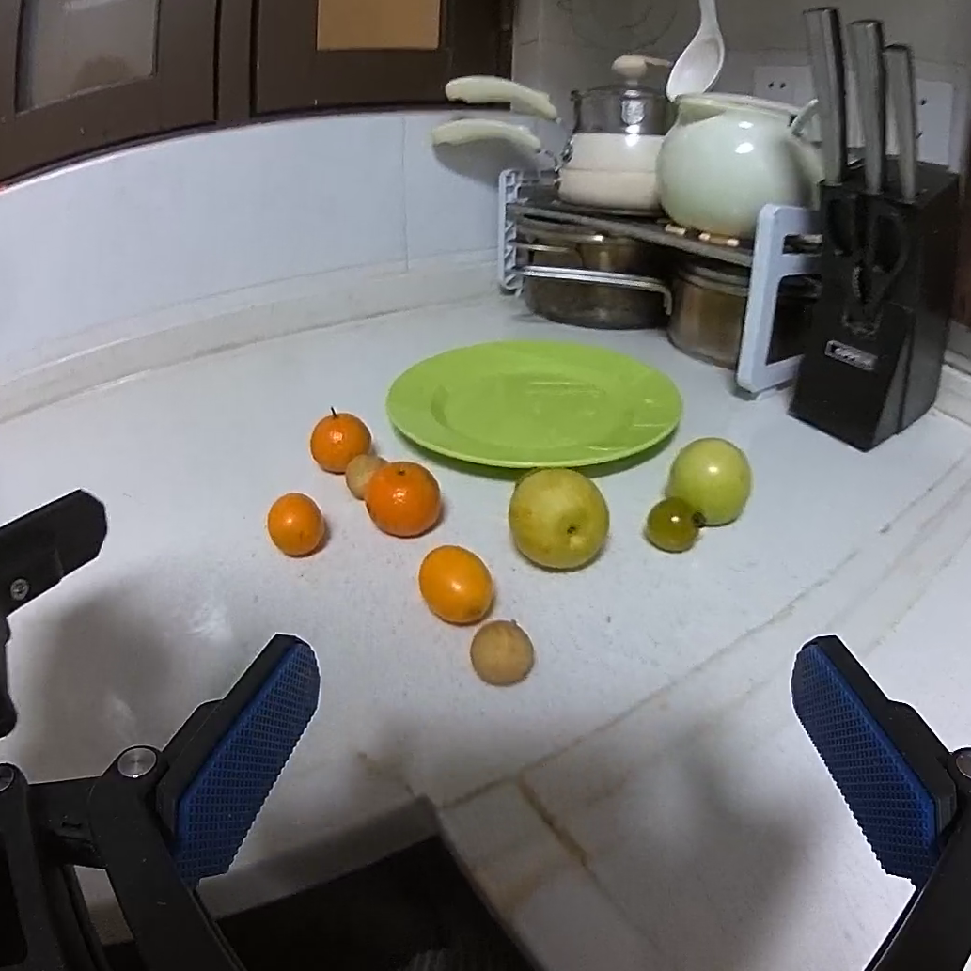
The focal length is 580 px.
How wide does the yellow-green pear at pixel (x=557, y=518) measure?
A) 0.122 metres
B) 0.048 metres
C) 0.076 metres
B

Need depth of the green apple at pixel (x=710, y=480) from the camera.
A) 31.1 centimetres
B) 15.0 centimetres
A

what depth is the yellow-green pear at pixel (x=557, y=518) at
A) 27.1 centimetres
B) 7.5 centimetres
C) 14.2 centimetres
A

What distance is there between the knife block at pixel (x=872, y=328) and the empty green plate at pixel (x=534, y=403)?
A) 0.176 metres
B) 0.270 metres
B

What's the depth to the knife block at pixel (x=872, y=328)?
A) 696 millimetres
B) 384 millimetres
B

